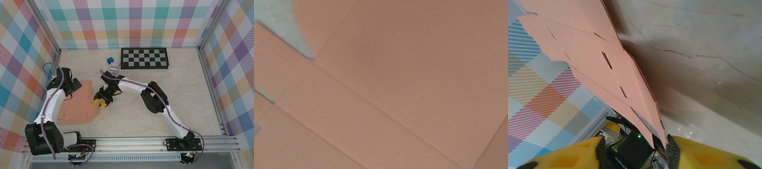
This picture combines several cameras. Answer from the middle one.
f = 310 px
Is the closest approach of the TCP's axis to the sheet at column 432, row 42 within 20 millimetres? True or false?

false

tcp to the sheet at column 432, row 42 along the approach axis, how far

To be level with the sheet at column 432, row 42, the gripper must still advance 0.138 metres.

